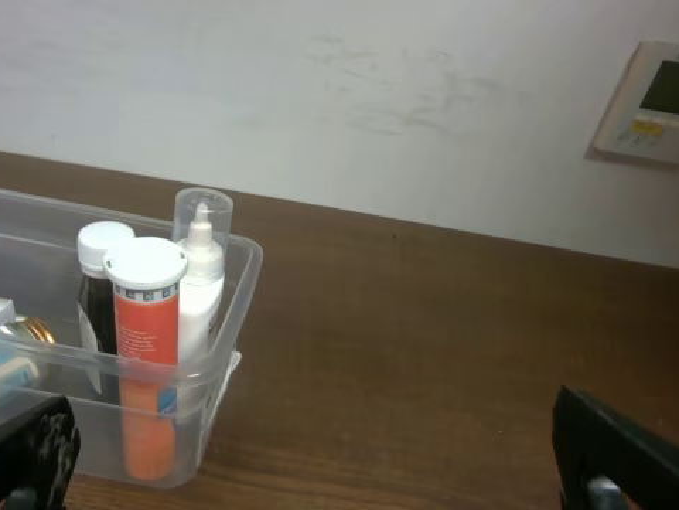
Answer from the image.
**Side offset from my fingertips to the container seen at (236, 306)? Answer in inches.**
1.3 in left

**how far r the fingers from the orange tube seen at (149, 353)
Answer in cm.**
approx. 12.7 cm

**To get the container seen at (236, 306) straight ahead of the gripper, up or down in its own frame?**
down

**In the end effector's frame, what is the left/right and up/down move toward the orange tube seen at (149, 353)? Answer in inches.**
2.6 in left, 2.1 in down

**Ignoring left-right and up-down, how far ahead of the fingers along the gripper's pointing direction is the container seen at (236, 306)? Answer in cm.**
approx. 14.4 cm

